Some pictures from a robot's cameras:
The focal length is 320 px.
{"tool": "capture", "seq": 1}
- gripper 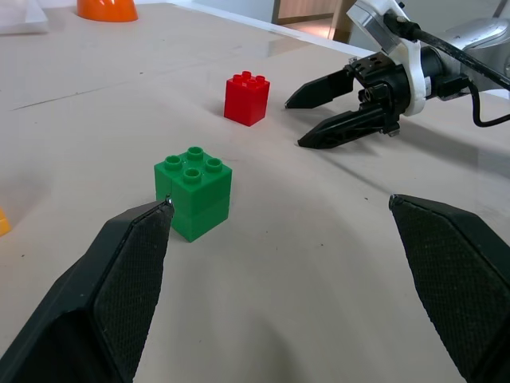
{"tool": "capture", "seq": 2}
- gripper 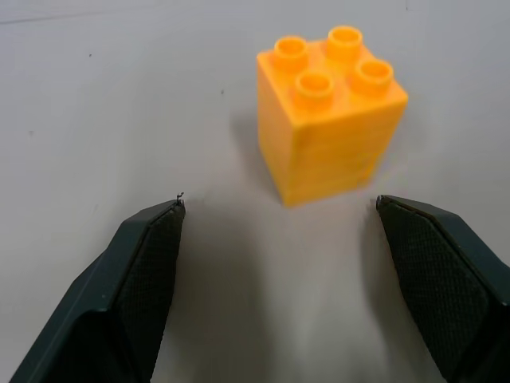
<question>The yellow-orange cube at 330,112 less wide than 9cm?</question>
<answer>yes</answer>
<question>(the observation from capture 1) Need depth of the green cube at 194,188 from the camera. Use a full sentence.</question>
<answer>Seen from the camera, the green cube at 194,188 lies at a depth of 16.1cm.</answer>
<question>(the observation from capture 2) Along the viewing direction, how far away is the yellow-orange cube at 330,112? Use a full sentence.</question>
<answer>From where the picture was taken, the yellow-orange cube at 330,112 is about 7.5cm away.</answer>
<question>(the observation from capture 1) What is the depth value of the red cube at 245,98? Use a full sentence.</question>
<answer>From the look of it, the red cube at 245,98 is 28.7cm from the camera.</answer>
